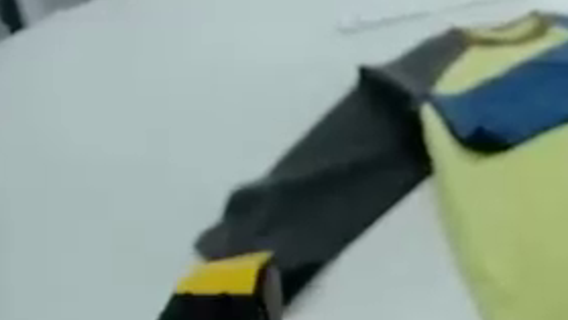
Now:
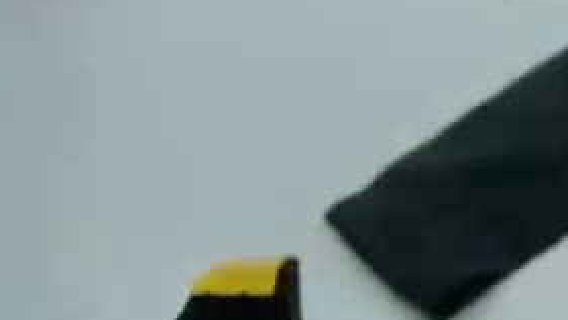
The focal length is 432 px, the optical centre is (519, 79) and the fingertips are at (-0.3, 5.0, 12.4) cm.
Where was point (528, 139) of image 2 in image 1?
[332, 156]
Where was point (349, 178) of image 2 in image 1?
[208, 213]
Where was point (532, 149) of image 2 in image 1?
[334, 164]
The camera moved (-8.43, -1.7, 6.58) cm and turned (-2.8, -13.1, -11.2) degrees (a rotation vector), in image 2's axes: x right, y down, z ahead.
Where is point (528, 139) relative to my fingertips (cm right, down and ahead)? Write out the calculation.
In image 1: (332, 156)
Lens distortion: too large to triangulate
Estimated depth ≈ 28.6 cm
Right of the camera = (x - centre x) × depth / focal length = (528 - 519) × 28.6 / 432 = 0.6 cm
Down from the camera = (y - centre y) × depth / focal length = (139 - 79) × 28.6 / 432 = 4.0 cm
Offset = (right, down, depth) - fingertips = (0.6, 4.0, 28.6) - (-0.3, 5.0, 12.4) = (0.9, -1.0, 16.2) cm
Between the fingers? no
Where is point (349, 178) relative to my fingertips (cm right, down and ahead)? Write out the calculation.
In image 1: (208, 213)
Lens distortion: too large to triangulate
Estimated depth ≈ 25.1 cm
Right of the camera ≈ -10.7 cm
Down from the camera ≈ 6.2 cm
Offset = (right, down, depth) - fingertips = (-10.7, 6.2, 25.1) - (-0.3, 5.0, 12.4) = (-10.4, 1.2, 12.7) cm
Between the fingers? no
